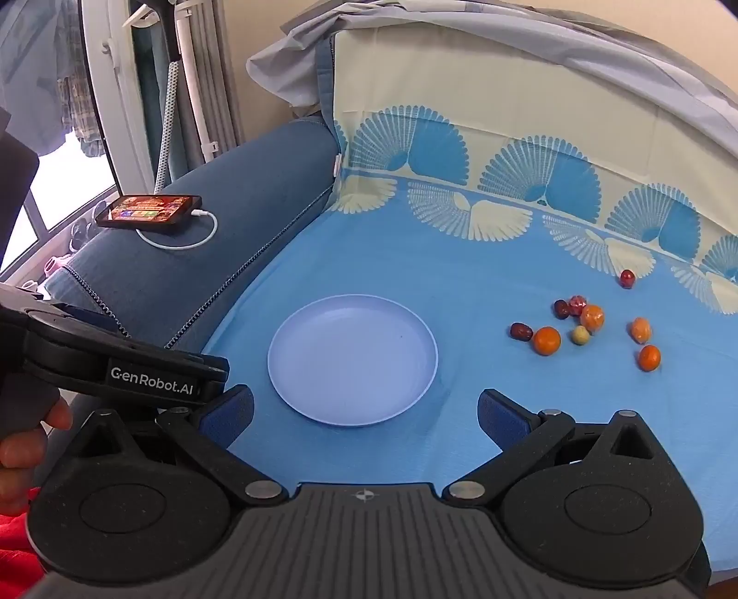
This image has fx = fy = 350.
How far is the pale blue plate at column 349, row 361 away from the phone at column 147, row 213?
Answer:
33.5 centimetres
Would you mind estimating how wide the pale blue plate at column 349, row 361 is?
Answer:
19.8 centimetres
